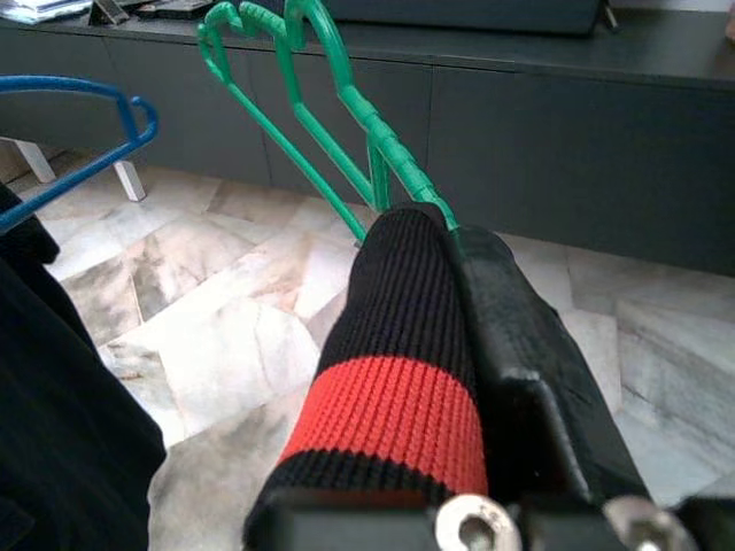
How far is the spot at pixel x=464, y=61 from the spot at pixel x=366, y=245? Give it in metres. Roughly 0.780 metres.
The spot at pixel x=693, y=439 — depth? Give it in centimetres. Roughly 83.0 centimetres.
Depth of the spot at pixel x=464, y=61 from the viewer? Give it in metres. Roughly 0.761 metres.
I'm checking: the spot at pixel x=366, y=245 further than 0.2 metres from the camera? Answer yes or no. No.
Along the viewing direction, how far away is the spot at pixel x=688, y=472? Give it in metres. Roughly 0.789 metres.
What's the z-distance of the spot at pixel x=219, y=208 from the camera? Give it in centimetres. Roughly 143.7 centimetres.
